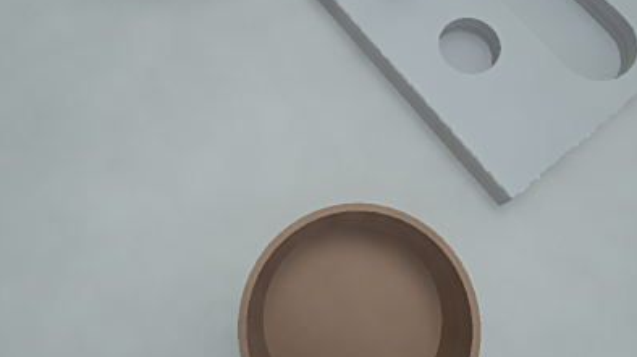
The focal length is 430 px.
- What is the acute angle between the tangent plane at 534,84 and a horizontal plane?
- 0°
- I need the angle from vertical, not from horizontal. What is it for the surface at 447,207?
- 90°
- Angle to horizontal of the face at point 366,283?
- 0°
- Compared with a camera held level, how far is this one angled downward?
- 76°
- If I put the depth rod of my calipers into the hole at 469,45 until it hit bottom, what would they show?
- 0.3 inches
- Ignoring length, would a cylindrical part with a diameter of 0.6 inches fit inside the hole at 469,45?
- Yes
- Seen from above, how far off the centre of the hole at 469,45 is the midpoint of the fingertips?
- 4.6 inches
